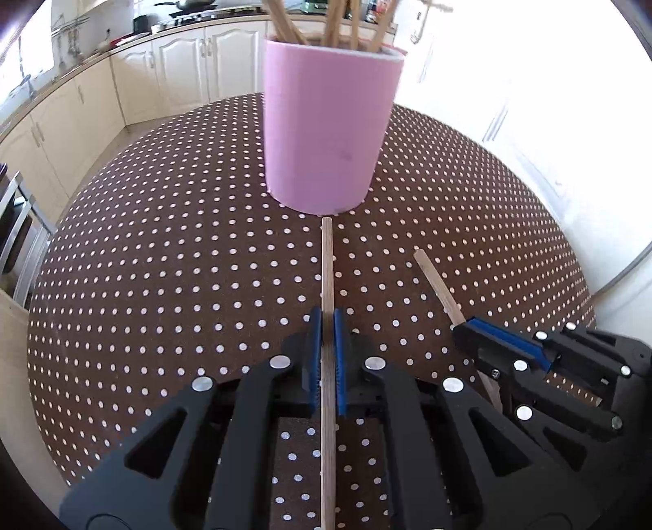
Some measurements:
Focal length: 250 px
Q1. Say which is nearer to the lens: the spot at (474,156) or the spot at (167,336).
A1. the spot at (167,336)

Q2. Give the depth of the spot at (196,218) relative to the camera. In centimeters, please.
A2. 15.9 cm

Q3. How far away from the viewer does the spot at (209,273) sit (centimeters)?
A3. 13.8 cm

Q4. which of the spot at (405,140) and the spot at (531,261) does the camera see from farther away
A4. the spot at (405,140)

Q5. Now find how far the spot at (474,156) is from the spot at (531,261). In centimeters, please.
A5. 15.7 cm

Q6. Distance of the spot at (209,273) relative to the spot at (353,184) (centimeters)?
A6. 10.5 cm

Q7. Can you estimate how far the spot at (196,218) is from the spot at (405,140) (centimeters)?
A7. 22.4 cm

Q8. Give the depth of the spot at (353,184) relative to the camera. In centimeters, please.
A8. 15.8 cm

